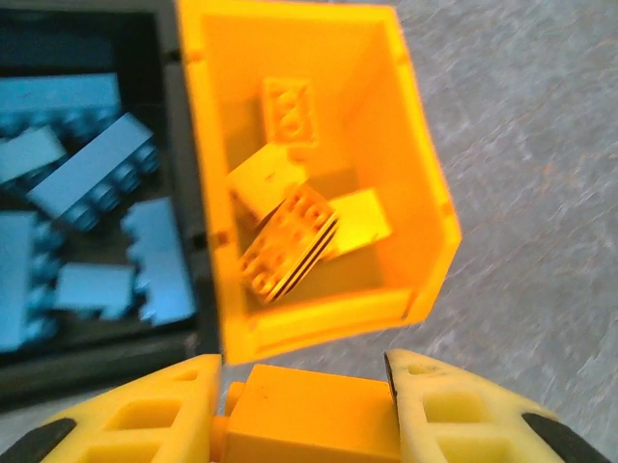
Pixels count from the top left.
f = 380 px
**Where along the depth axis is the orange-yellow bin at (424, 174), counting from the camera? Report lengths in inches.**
About 7.9 inches.

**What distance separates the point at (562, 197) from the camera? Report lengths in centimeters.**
Close to 32.0 centimeters.

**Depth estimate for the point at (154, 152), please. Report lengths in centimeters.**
Roughly 21.7 centimeters from the viewpoint.

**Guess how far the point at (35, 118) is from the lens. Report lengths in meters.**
0.199 meters from the camera.

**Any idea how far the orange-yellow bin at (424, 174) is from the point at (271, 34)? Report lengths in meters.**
That's roughly 0.112 meters.

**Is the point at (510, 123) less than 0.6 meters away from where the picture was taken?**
yep

